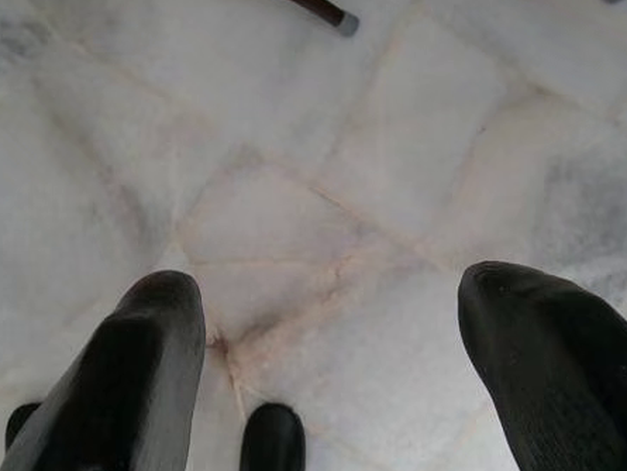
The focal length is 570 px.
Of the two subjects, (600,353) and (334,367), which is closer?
(600,353)

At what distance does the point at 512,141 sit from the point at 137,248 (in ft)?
1.56

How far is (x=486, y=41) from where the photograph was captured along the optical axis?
727 millimetres

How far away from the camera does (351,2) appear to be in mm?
740

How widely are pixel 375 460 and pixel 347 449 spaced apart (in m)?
0.03

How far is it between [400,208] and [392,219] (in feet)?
0.06

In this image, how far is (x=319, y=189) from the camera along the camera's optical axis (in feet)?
2.27

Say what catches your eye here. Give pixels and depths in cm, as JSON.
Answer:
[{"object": "floor", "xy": [286, 126], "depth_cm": 71.0}]

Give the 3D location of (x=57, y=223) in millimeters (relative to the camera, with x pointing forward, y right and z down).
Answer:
(689, -325, -15)

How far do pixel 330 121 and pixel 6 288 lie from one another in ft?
1.49

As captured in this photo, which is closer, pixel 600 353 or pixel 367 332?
pixel 600 353

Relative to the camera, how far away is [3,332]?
0.66 m

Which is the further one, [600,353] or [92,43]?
[92,43]

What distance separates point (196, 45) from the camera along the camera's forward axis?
0.73 metres

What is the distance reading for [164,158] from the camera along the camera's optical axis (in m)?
0.70

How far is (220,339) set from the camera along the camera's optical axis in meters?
0.66

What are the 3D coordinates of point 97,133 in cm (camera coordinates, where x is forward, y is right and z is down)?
(71.4, -28.1, -13.3)

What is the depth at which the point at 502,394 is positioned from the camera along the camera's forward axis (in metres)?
0.09
